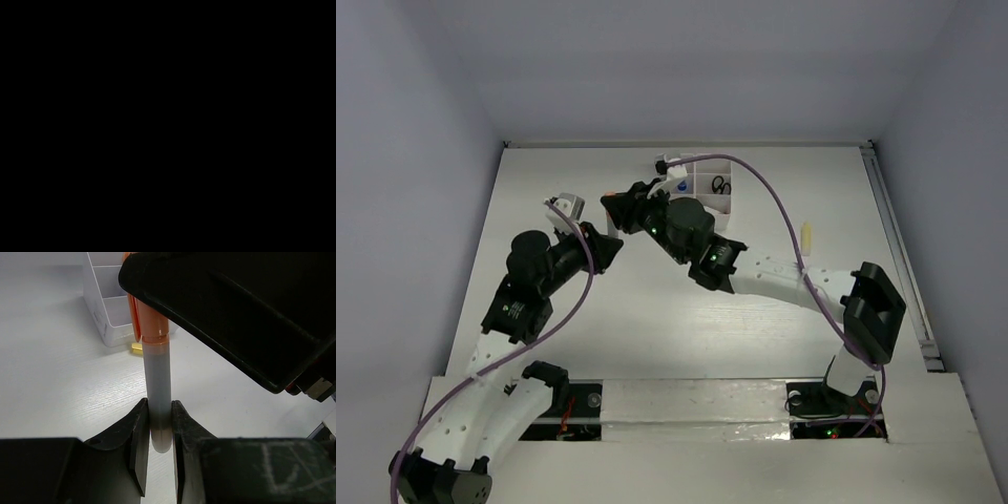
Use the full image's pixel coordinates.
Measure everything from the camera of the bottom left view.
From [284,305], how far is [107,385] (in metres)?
0.35

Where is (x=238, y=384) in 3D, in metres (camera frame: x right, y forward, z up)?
(0.175, 0.521, -0.010)

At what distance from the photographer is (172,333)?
0.50 metres

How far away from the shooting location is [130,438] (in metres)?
0.08

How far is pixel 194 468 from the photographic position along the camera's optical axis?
1.23 inches

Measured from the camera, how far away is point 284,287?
0.225ft

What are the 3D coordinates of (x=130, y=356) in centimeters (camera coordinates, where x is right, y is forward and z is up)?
(-8.0, 43.0, 5.2)

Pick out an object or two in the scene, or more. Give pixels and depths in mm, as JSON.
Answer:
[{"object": "tabletop", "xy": [58, 388], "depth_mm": 348}, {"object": "white-barrelled pen", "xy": [158, 383], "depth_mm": 107}]

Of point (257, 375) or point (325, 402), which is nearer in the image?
point (257, 375)

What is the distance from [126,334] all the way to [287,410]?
466 millimetres

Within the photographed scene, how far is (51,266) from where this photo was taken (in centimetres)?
43.9

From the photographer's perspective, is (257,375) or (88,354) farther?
(88,354)

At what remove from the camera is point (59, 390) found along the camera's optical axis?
13.71 inches

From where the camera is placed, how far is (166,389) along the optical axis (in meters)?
0.11

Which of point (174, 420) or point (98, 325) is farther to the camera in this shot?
point (98, 325)

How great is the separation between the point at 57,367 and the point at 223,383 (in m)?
0.36

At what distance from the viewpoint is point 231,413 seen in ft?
1.56

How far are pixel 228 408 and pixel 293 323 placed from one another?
16.75 inches
